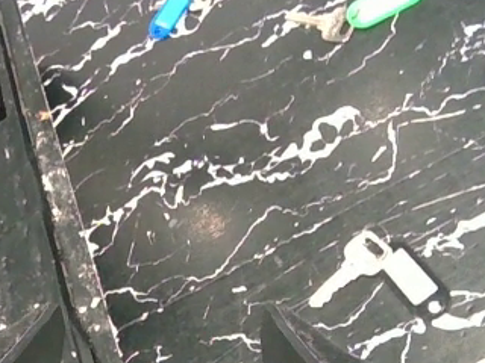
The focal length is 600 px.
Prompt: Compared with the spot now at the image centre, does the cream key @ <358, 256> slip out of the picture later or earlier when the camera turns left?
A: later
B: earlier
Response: B: earlier

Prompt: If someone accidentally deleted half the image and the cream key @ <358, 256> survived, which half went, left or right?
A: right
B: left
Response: B: left

